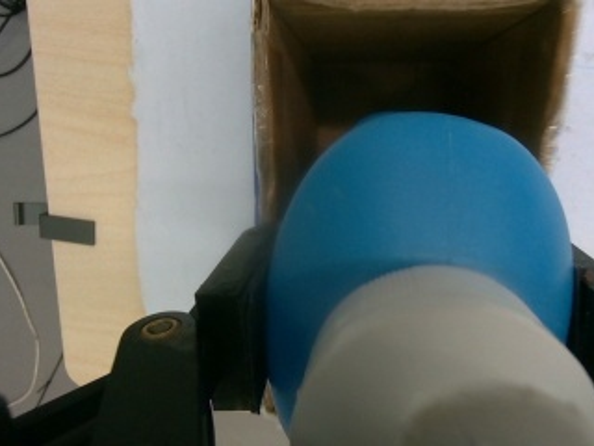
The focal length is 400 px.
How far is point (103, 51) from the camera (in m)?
0.296
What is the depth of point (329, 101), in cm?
28.8
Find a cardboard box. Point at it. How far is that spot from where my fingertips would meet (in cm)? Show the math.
Where the fingertips would meet: at (391, 250), depth ~ 11.4 cm
Cardboard box: at (331, 67), depth ~ 28.3 cm
Ahead = object depth - fingertip depth = 28.3 - 11.4 = 16.9 cm
Right of the fingertips ~ -2.7 cm
Down from the fingertips ~ -11.7 cm
Straight-line distance = sqrt(ahead**2 + right**2 + down**2) = sqrt(16.9**2 + (-2.7)**2 + (-11.7)**2) = 20.7 cm
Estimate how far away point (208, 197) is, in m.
0.309
